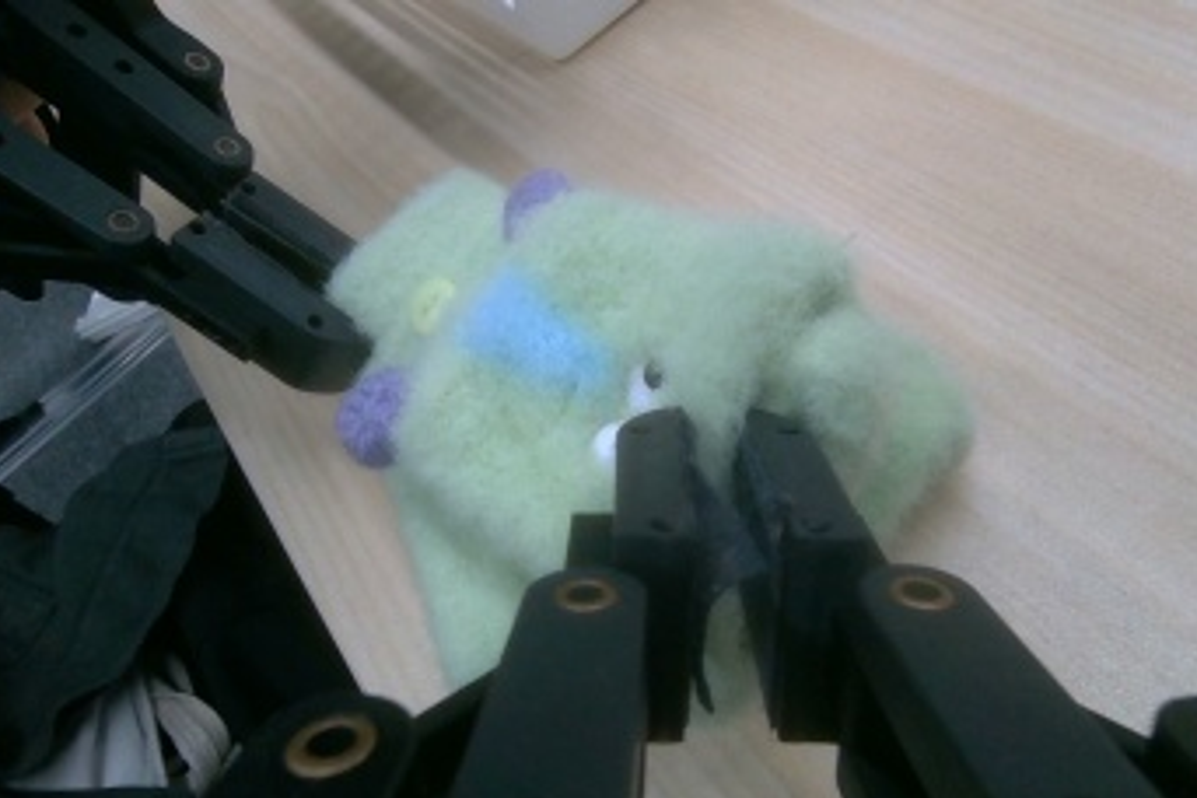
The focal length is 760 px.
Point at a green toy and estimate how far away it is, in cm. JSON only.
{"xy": [568, 306], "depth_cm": 11.1}
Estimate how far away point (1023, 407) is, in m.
0.138
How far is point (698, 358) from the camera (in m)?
0.100
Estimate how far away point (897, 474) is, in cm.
11.2
